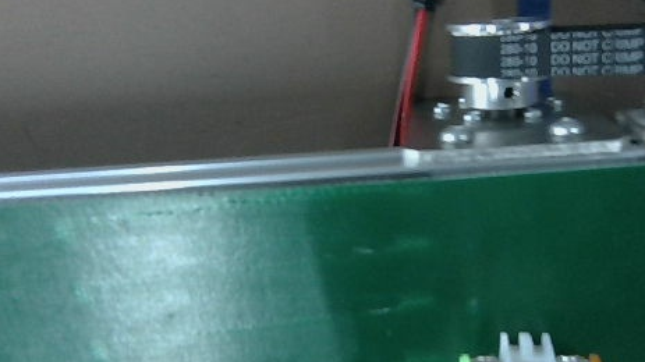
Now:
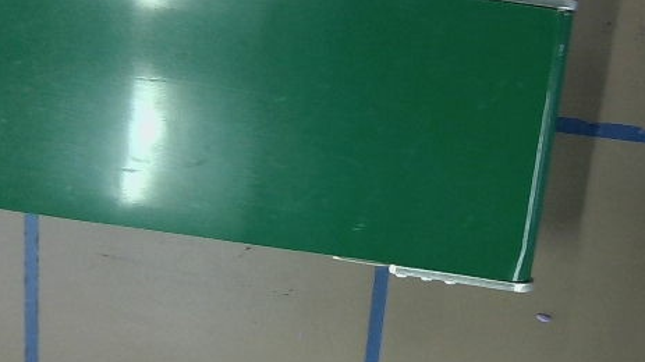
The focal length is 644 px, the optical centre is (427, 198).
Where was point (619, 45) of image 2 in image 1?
out of view
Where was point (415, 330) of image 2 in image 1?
out of view
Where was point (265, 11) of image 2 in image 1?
[283, 261]
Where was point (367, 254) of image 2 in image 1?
out of view
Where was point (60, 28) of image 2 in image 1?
out of view
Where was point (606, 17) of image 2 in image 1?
out of view
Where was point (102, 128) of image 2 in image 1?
out of view
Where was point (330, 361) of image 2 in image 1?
out of view
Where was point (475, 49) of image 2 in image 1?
out of view
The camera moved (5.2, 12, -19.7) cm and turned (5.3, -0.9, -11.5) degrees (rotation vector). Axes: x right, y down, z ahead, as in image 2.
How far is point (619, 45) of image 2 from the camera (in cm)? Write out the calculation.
Match in image 1: out of view, so can't triangulate
Depth ≈ 40.3 cm
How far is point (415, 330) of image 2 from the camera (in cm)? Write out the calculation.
Match in image 1: out of view, so can't triangulate
Depth ≈ 44.6 cm
